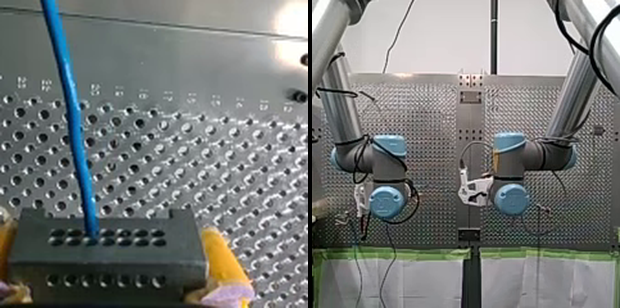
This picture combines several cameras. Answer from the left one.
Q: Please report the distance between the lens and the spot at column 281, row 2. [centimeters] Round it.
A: 44 centimeters
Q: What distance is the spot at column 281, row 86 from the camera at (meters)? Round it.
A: 0.46 meters
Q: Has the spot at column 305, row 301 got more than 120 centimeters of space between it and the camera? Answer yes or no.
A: no
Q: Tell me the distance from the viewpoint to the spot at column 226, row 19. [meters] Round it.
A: 0.44 meters
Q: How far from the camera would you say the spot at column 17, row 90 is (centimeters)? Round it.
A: 44 centimeters
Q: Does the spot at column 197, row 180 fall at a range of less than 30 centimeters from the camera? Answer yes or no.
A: no
